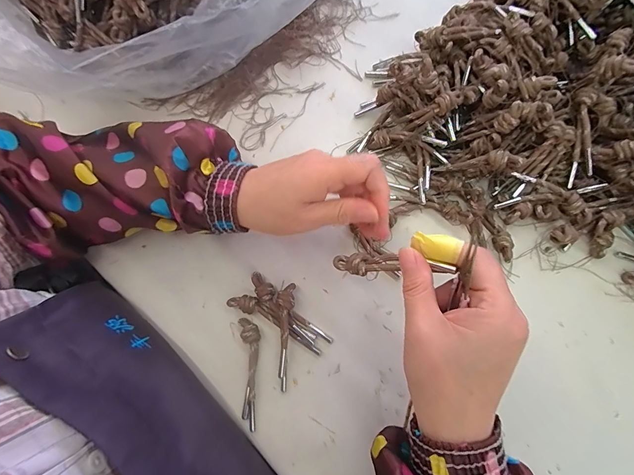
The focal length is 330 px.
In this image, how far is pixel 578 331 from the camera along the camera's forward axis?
11.22 inches

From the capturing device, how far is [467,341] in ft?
0.58

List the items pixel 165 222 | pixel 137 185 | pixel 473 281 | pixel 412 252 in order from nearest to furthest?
pixel 473 281
pixel 412 252
pixel 137 185
pixel 165 222

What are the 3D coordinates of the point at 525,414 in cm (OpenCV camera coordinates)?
(17.2, 14.6, 26.9)

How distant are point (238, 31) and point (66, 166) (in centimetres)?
19.4

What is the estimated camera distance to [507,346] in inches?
6.74

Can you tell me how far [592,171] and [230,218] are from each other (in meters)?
0.32

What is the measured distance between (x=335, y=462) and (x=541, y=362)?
0.19 metres

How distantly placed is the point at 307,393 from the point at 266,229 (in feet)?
0.47

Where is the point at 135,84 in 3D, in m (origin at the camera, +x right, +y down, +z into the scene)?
(-0.178, -0.150, 0.331)

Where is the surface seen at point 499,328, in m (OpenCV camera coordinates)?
(0.095, 0.048, 0.172)

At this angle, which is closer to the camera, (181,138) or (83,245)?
(181,138)

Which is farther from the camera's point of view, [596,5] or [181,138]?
[596,5]

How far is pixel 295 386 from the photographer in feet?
0.92

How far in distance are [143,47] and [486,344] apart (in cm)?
33.1

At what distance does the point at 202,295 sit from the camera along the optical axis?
1.013ft

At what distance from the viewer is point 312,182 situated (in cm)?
22.8

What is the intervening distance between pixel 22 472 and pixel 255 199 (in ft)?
0.64

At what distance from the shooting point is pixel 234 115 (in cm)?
36.5

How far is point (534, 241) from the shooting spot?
306mm

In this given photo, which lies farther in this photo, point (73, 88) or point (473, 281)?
point (73, 88)

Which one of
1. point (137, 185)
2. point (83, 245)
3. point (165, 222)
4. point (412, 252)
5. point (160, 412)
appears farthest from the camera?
point (83, 245)

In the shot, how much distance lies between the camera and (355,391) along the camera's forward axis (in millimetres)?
278
